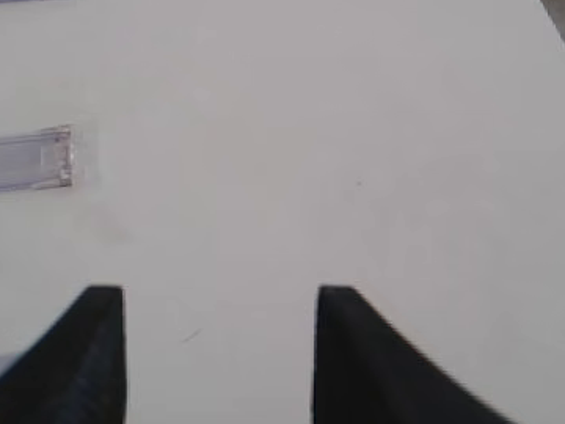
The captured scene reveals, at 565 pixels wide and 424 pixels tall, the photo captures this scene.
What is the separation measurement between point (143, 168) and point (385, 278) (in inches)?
4.79

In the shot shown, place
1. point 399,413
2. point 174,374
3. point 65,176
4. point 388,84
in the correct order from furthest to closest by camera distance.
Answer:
1. point 388,84
2. point 65,176
3. point 174,374
4. point 399,413

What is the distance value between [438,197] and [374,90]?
7.2 centimetres

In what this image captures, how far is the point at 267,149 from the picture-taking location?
37.0 cm

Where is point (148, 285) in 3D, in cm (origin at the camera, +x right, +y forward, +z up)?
(-5.7, 32.2, -3.1)

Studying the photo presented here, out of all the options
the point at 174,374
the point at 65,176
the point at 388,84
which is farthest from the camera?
the point at 388,84

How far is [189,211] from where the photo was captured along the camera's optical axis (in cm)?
34.5

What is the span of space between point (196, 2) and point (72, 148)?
0.126 m

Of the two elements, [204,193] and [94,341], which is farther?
[204,193]

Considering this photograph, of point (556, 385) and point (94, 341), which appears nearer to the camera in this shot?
point (94, 341)

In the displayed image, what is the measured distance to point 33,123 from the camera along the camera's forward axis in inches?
14.52

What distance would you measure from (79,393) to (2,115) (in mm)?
314

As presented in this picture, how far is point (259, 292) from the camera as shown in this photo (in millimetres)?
325

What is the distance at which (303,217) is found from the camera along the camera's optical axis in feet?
1.148

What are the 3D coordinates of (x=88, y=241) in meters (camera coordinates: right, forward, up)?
(-0.085, 0.332, -0.013)

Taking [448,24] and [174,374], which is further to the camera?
[448,24]

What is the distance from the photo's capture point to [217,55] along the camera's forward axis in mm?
407

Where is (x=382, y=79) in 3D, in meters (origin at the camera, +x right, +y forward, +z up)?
(0.052, 0.405, 0.070)

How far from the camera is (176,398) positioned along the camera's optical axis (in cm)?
29.6

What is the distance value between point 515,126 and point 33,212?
238 mm

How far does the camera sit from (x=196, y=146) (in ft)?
1.205

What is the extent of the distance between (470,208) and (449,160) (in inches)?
1.09

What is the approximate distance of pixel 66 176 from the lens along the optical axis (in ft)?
1.148
